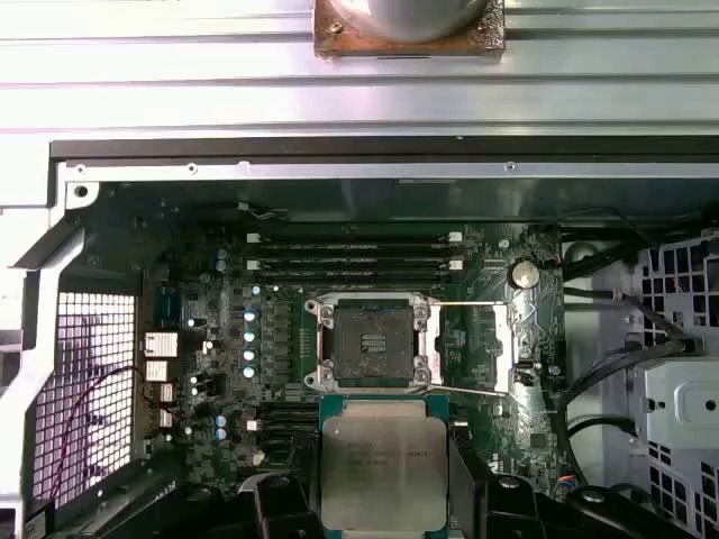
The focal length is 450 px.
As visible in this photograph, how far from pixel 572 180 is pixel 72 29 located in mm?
417

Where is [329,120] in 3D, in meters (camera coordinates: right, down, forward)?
(-0.023, -0.127, 0.368)

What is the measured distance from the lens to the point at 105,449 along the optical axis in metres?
0.268

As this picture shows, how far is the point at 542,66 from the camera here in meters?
0.368

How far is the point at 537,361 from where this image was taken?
1.080 ft

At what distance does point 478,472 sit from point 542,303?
0.241 meters

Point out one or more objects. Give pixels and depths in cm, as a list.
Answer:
- cpu [383,465]: 15.3 cm

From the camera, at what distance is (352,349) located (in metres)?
0.332

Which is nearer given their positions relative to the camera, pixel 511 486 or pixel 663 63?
pixel 511 486

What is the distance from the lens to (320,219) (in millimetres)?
339

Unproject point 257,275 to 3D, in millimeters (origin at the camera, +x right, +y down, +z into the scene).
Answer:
(-74, 1, 334)

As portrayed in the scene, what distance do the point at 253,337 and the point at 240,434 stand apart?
72 mm

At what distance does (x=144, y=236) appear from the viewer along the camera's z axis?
26.6cm

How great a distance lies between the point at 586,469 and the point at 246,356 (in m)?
0.272

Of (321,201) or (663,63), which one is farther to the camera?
(663,63)

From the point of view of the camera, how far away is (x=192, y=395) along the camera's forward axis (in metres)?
0.332

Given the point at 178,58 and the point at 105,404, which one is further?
the point at 178,58

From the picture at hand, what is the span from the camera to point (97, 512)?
24.8 centimetres
